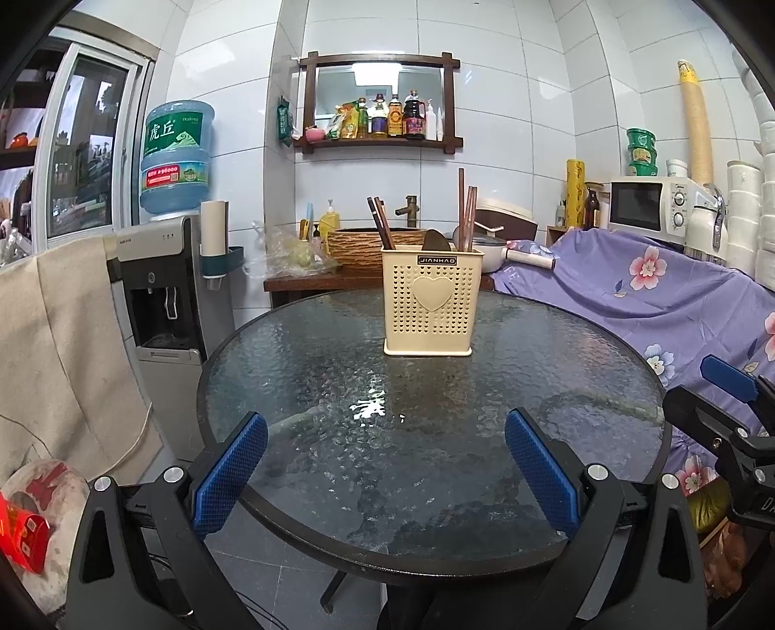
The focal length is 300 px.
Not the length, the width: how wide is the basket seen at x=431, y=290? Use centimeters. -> 13.0
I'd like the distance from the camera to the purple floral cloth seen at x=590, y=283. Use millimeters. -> 838
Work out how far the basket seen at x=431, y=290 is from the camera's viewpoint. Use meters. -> 0.401
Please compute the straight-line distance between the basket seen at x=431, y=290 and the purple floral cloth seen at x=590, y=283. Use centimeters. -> 77.8
